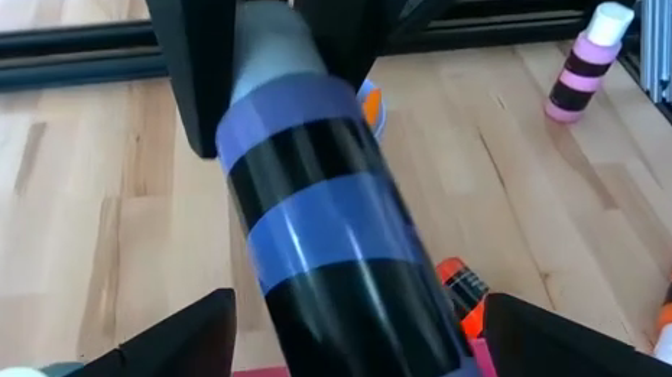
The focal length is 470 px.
the purple paint bottle at x=596, y=49 measured width (metres): 0.031
the purple paint bottle at x=596, y=49 camera distance (metres): 0.369
